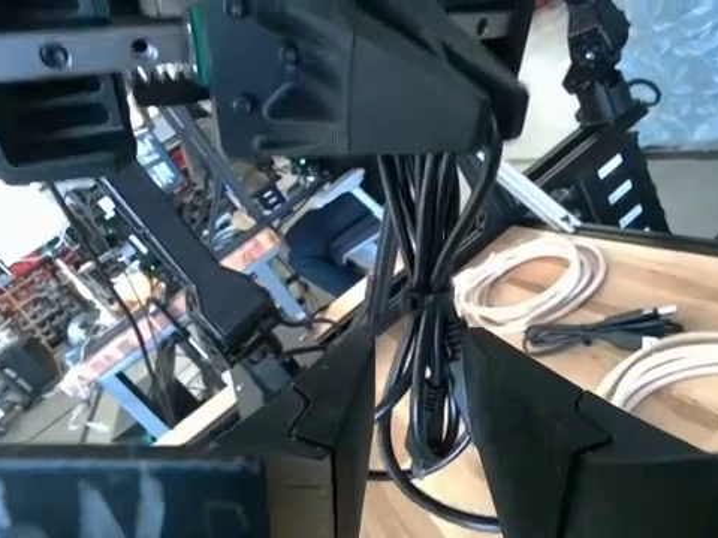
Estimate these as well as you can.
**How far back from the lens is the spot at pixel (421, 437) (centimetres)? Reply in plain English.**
Along the camera's viewing axis, the spot at pixel (421, 437) is 13.9 cm out.

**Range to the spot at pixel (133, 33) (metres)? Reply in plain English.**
The camera is separated from the spot at pixel (133, 33) by 0.131 m.

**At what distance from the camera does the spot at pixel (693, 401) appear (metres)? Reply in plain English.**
The camera sees the spot at pixel (693, 401) at a depth of 0.309 m.

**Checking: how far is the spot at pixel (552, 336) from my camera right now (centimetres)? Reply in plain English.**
Seen from the camera, the spot at pixel (552, 336) lies at a depth of 41.7 cm.

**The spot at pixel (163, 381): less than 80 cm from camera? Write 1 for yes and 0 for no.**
0

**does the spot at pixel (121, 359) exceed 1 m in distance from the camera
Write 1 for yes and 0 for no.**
1

